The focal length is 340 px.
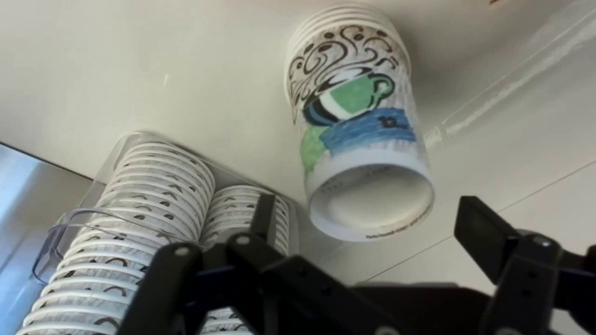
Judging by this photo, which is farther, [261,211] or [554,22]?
[554,22]

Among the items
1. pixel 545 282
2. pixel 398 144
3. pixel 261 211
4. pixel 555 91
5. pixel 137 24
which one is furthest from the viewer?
pixel 555 91

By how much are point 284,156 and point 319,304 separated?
0.253 metres

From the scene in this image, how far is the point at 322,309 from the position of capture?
0.257 feet

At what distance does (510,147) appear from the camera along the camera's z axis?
329mm

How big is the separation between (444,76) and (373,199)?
14.2 centimetres

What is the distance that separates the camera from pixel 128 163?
284 mm

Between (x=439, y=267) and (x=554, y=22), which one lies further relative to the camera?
(x=439, y=267)

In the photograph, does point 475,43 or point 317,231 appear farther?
point 317,231

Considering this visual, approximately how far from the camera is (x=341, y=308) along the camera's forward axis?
77 millimetres

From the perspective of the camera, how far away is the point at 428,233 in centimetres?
42.7

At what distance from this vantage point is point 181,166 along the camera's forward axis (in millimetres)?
299

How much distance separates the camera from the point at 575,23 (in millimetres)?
245

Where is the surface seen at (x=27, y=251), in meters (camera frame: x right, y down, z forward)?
(-0.242, 0.074, 0.304)

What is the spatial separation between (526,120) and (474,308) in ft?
0.924

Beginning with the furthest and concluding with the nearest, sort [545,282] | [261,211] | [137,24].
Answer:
[137,24] > [261,211] > [545,282]

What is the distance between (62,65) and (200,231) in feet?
0.545

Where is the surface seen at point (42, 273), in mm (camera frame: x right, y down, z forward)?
(-203, 83, 269)

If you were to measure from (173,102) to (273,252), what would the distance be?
21.5 centimetres

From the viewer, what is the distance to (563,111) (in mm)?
300

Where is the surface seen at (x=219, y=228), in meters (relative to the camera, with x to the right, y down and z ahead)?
(-0.073, 0.053, 0.306)

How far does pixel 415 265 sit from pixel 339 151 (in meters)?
0.343

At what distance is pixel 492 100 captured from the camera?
29.0 centimetres
